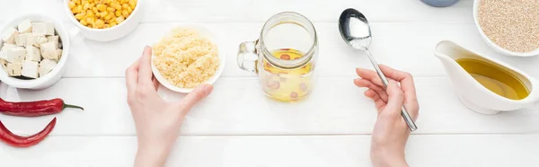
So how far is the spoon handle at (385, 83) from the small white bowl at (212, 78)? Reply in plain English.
The real-world distance between the spoon handle at (385, 83) and the small white bowl at (212, 78) is approximately 0.242 metres.
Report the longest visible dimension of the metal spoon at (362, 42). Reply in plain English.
Tip to tip, the metal spoon at (362, 42) measures about 0.201 metres.
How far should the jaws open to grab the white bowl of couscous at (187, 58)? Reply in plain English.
In reality, the white bowl of couscous at (187, 58) is 0.102 metres wide.
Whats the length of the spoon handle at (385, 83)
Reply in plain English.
The longest measurement of the spoon handle at (385, 83) is around 0.125 metres.
